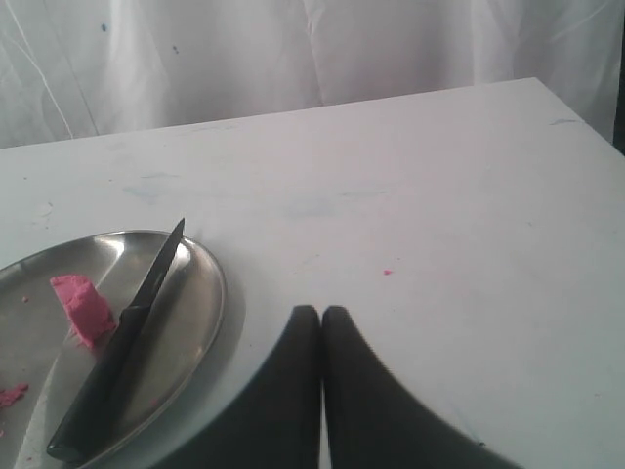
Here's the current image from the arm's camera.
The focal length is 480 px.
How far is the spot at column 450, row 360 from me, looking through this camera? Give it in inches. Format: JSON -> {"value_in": 12.7}
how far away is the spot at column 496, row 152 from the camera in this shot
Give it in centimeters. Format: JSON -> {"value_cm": 54.6}
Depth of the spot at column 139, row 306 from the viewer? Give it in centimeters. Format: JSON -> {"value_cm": 38.4}
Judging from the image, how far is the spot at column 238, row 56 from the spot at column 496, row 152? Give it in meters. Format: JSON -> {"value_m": 0.423}
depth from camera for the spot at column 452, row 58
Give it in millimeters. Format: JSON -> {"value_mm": 735}
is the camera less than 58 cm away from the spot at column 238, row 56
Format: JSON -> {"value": false}
